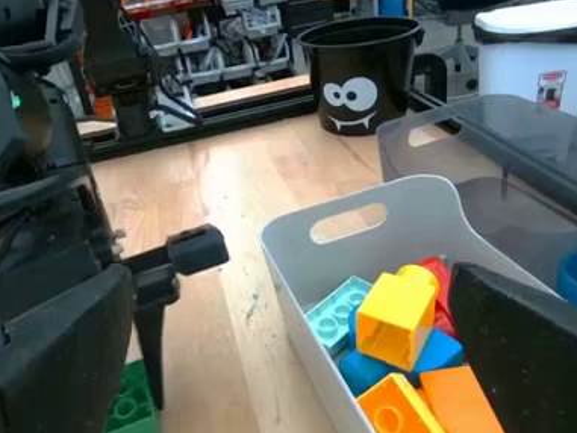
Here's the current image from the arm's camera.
Say whether the spot at (538, 180) is located less than 720 mm from the camera that shot this.
yes
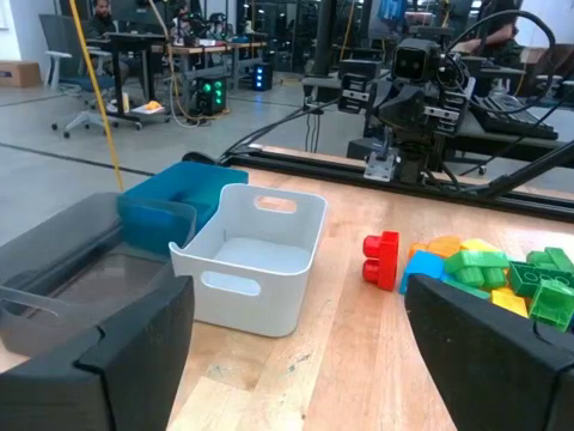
Say whether the spot at (67, 30) is located less than 5900 mm from the camera that shot this.
yes
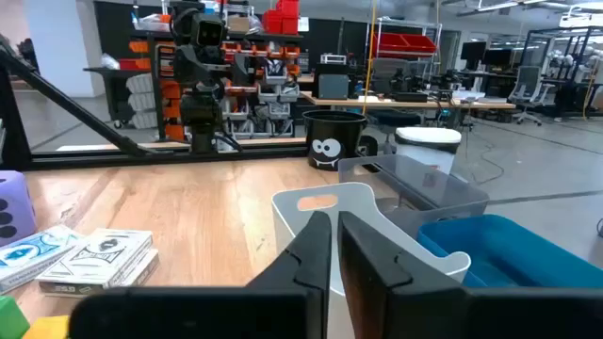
Say whether the spot at (523, 77) is located less than 3000 mm from the camera that shot this.
no
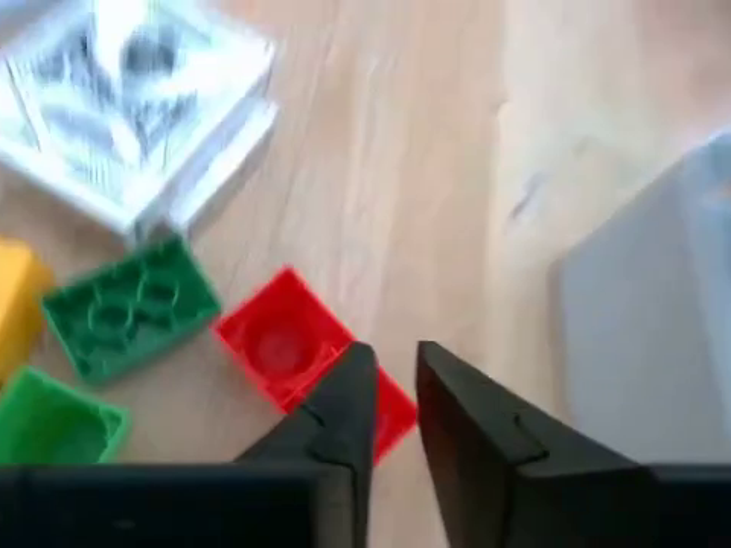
Say whether the spot at (477, 200) is located less than 100 mm from the camera that shot this.
no
